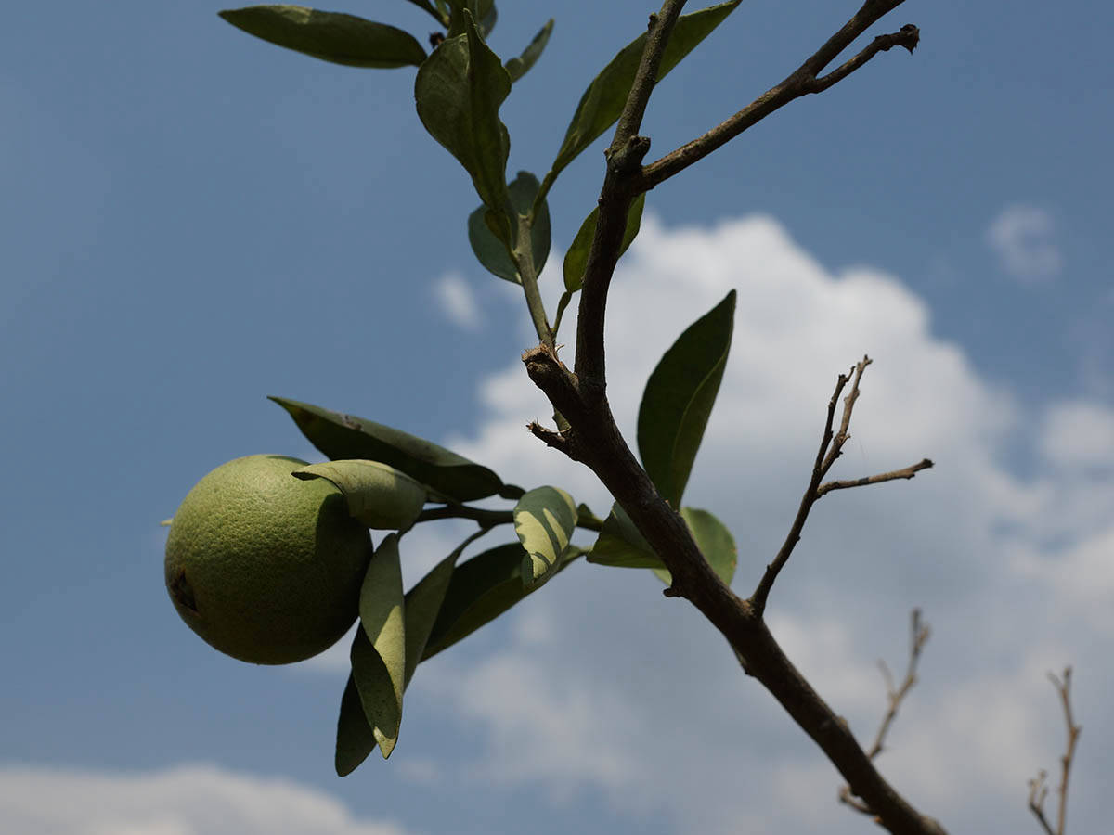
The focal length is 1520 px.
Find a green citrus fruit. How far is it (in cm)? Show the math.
Position in the image: (265, 560)
Opposite edges: (213, 471), (318, 651)
Size in pixels = sqrt((318 - 213)**2 + (651 - 471)**2) = 208 px
Real size ~ 6.7 cm
Depth = focal length * real size / size in pixels = 1520 * 6.7 / 208 = 49.0 cm
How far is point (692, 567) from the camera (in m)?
0.471
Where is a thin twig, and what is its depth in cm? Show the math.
Position in the image: (801, 507)
Opposite edges: (758, 612), (848, 378)
Size in pixels = sqrt((848 - 758)**2 + (612 - 378)**2) = 251 px
Real size ~ 7.7 cm
Depth = focal length * real size / size in pixels = 1520 * 7.7 / 251 = 46.6 cm
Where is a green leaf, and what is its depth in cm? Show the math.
Position in the image: (414, 648)
Opposite edges: (336, 773), (470, 536)
Size in pixels = sqrt((470 - 336)**2 + (773 - 536)**2) = 272 px
Real size ~ 8.8 cm
Depth = focal length * real size / size in pixels = 1520 * 8.8 / 272 = 49.2 cm
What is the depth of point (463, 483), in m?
0.530
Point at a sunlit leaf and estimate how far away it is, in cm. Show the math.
Position in the image: (394, 451)
Opposite edges: (271, 397), (516, 495)
Size in pixels = sqrt((516 - 271)**2 + (495 - 397)**2) = 264 px
Real size ~ 9.1 cm
Depth = focal length * real size / size in pixels = 1520 * 9.1 / 264 = 52.4 cm
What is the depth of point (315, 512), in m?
0.493
